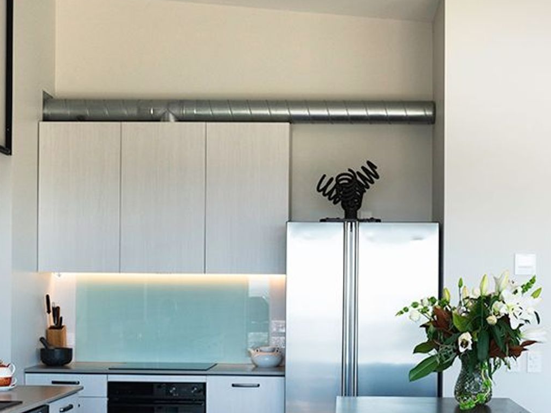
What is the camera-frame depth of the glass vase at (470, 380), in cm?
417.2
